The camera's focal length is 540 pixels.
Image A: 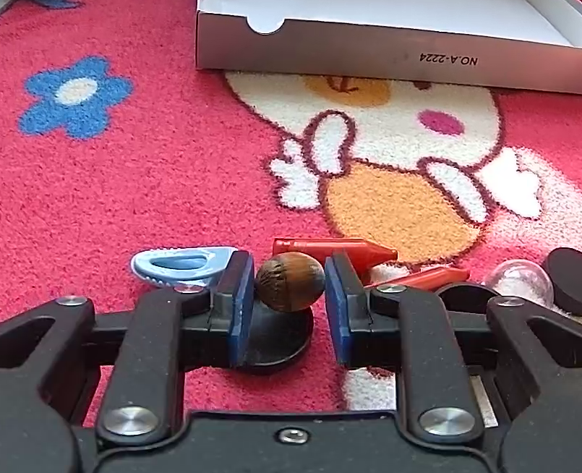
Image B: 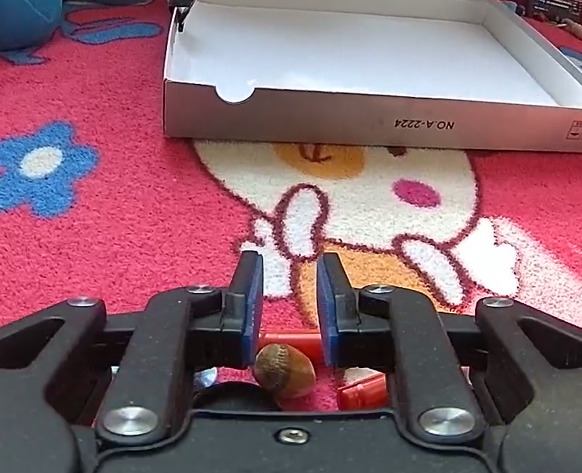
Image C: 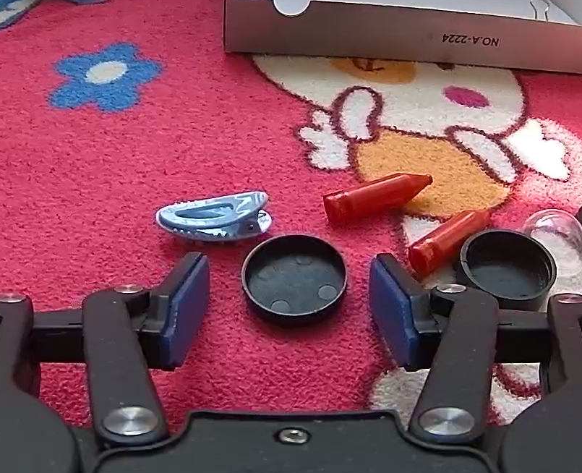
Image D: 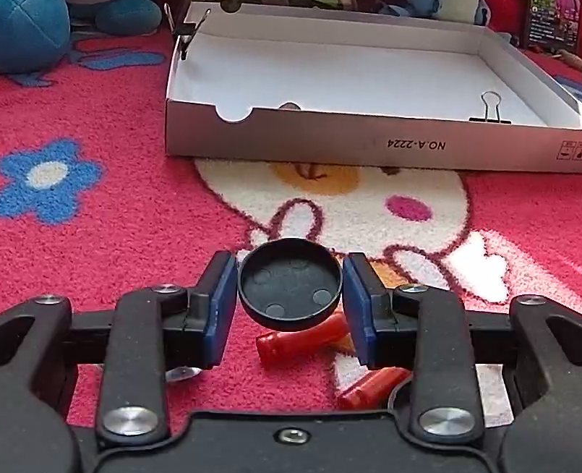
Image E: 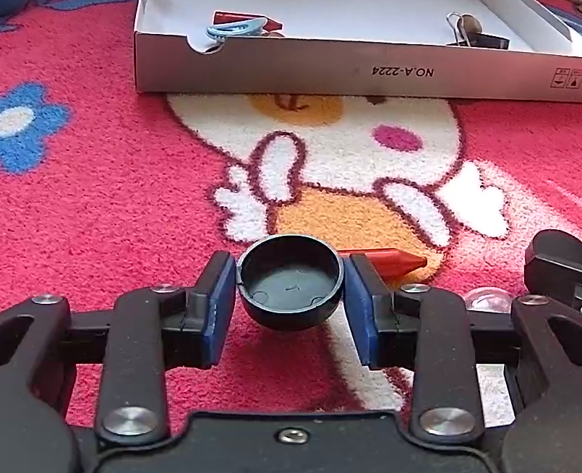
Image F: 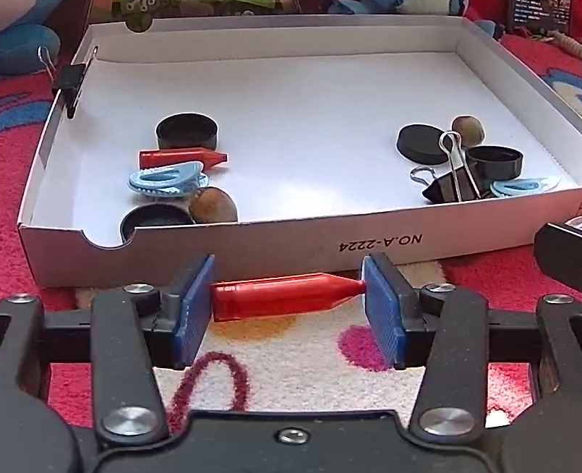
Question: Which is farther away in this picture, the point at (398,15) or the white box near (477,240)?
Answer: point at (398,15)

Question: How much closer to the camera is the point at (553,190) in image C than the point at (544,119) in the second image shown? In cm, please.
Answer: 8.8

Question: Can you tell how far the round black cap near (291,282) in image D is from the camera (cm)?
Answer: 16.3

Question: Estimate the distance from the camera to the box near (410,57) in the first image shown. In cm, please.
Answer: 29.7

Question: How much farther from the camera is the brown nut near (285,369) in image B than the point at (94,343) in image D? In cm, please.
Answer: 7.3

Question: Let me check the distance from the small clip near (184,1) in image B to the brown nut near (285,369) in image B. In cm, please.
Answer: 29.6

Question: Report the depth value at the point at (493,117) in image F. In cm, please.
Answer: 35.0

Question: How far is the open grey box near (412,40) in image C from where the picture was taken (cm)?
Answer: 29.9

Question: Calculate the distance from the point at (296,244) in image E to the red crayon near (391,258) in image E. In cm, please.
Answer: 4.3

